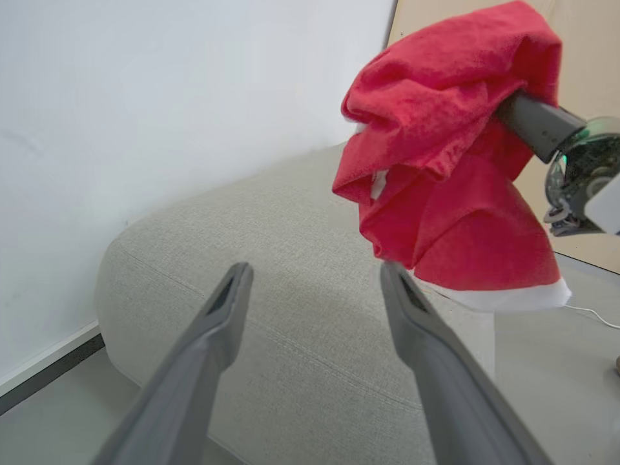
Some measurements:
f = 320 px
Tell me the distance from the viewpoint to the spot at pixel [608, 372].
Estimated at 945 mm.
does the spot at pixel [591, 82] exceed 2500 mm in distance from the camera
No
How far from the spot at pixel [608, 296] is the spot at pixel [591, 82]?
I'd say 898 mm.
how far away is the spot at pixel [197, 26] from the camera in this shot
The spot at pixel [197, 26] sits about 594 mm away.
